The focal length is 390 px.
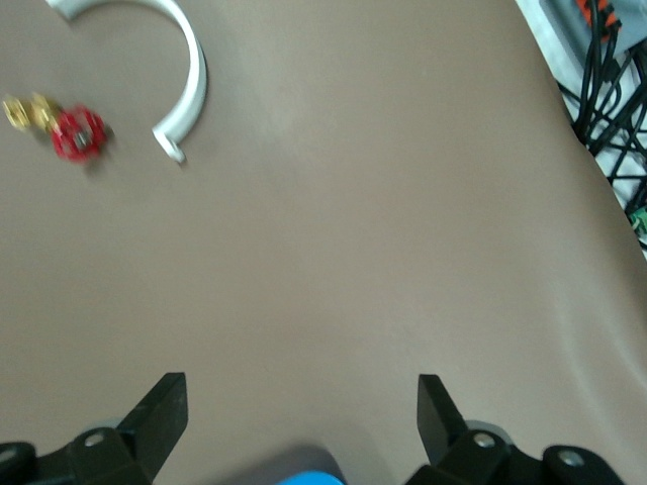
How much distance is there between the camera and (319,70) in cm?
38.5

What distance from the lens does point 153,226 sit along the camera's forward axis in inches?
15.37

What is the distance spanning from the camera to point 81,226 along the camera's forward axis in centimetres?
38.9

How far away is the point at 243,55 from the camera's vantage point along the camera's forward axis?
383 millimetres

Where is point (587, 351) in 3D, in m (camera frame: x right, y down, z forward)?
(0.273, 0.109, 0.406)

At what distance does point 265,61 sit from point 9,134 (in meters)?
0.262

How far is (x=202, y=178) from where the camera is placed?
1.276 feet

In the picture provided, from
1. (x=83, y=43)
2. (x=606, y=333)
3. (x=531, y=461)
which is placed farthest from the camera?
(x=606, y=333)

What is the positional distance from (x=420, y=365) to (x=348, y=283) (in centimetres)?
11.3

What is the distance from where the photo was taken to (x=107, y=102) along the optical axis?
1.257 feet

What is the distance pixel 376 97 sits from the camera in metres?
0.388

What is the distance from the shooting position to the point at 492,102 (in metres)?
0.390

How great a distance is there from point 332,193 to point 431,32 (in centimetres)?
18.7

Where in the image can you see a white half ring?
(187, 86)

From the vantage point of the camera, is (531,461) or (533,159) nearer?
(531,461)

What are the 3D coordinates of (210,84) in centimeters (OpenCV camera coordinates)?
(-11.4, -16.0, 38.4)

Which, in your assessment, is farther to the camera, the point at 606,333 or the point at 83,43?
the point at 606,333

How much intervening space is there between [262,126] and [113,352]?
0.273m
